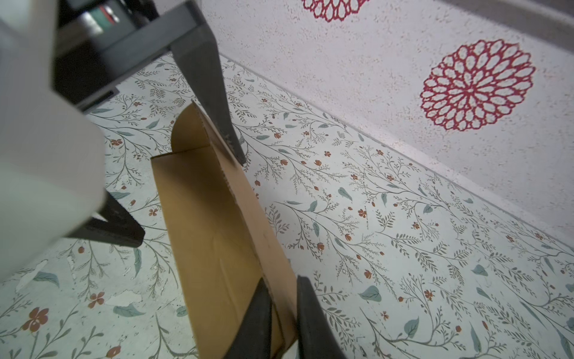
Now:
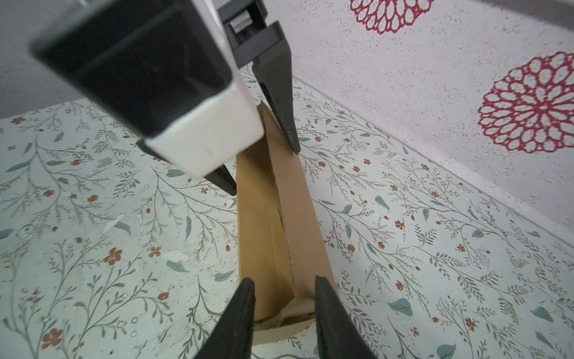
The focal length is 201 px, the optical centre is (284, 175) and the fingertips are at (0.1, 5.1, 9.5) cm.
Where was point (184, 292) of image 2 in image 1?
[140, 340]
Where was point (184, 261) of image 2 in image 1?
[137, 302]
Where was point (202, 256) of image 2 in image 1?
[159, 291]
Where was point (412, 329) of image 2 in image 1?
[382, 313]
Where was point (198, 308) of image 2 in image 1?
[160, 354]
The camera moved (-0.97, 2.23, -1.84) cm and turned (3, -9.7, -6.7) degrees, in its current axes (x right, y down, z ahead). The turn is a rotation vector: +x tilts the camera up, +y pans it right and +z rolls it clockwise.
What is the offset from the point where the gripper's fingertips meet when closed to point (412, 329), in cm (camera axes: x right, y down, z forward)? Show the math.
In image 1: (382, 313)
Lens distortion: small
With the camera's turn undone = (382, 313) rotated by (-3, 9.7, 6.7) degrees = (413, 359)
Shift in y = 359 − 329 = 30 px
Pixels from centre = 359 − 175 = 184 px
Depth = (focal length × move down − pixels from centre × move ahead) ÷ shift = (201 × 2.23 − 184 × (-1.84)) ÷ 30 = (448.23 − (-338.56)) ÷ 30 = 786.79 ÷ 30 = 26.2 cm
Right of the camera ≈ 16.7 cm
Down from the camera ≈ 18.7 cm
Offset = (right, down, depth) − fingertips = (16.7, 18.7, 26.2) − (0.1, 5.1, 9.5) = (16.6, 13.6, 16.7) cm
Between the fingers? no
